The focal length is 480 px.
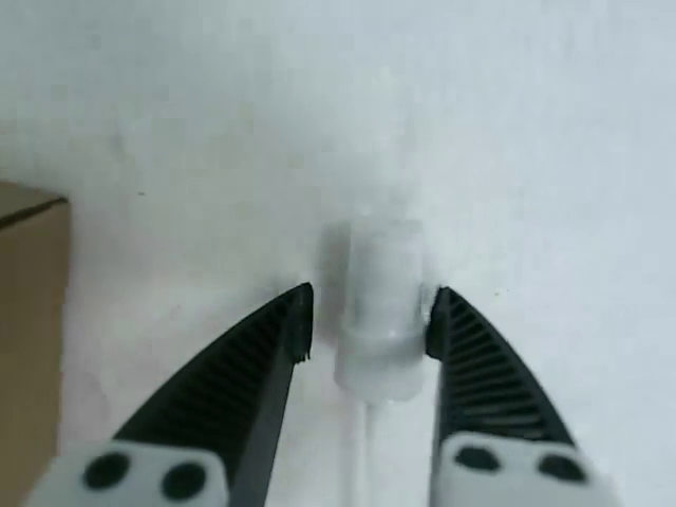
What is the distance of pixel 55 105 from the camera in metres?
0.13

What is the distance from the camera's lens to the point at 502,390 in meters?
0.10

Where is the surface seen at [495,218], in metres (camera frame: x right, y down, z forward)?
(0.046, -0.009, 0.136)

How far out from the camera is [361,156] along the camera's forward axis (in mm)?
132

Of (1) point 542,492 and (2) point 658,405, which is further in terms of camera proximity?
(2) point 658,405

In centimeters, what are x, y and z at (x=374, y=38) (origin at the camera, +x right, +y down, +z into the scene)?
(1.1, -5.3, 12.2)

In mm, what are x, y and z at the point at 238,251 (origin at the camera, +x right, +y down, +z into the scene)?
(-27, 1, 139)

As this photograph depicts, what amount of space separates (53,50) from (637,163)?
15.7 cm

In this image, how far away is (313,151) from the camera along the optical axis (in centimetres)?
13.1

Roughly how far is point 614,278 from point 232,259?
11.1 cm

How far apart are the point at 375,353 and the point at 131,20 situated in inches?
4.17

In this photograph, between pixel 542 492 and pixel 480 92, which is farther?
pixel 480 92

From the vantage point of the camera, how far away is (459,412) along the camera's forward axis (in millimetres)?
92

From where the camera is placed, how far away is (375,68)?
12.5 cm

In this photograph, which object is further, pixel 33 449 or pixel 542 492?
pixel 33 449

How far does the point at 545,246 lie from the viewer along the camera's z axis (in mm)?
138

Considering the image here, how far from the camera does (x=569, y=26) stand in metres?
0.12

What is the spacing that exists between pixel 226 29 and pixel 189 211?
49 mm

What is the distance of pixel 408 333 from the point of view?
129 mm

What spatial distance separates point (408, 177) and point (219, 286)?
63mm
